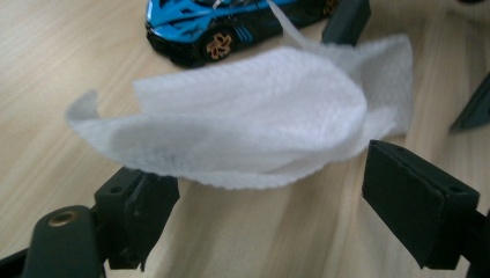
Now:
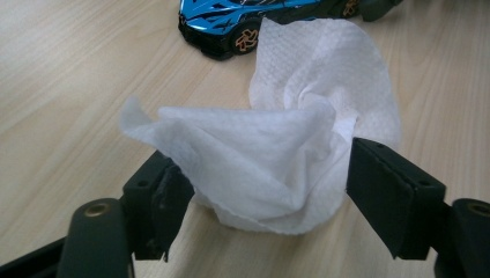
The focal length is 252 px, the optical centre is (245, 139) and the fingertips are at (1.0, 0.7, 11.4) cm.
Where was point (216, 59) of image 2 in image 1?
[187, 68]
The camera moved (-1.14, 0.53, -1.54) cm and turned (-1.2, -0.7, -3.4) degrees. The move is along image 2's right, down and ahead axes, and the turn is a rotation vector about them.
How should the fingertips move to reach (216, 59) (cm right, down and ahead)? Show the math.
Match in image 1: (187, 68)
Lens distortion: small
Corrected for the turn = (187, 68) rotated by (1.2, 0.7, 3.4) degrees = (194, 59)
Parallax in x = 194 - 216 = -22 px
Pixels from centre = 194 - 245 = -51 px
Depth = (focal length * move right - pixels from centre * move ahead) / parallax = (252 * (-1.14) - (-51) * (-1.54)) / (-22) = (-287.28 - 78.54) / (-22) = -365.82 / (-22) = 16.6 cm
Right of the camera = (x - centre x) * depth / focal length = (216 - 245) * 16.6 / 252 = -1.9 cm
Down from the camera = (y - centre y) * depth / focal length = (59 - 139) * 16.6 / 252 = -5.3 cm
Offset = (right, down, depth) - fingertips = (-1.9, -5.3, 16.6) - (1.0, 0.7, 11.4) = (-2.9, -6.0, 5.2) cm
Between the fingers? no
